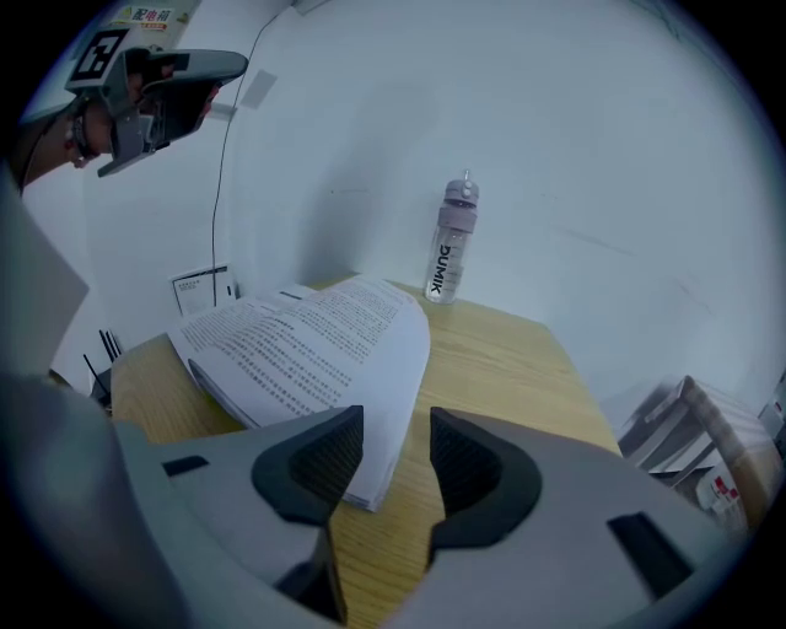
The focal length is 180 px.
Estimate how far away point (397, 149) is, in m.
0.407
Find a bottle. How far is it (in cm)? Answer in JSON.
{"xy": [455, 240], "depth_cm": 37.0}
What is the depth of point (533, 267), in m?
0.386
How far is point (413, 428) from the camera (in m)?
0.149
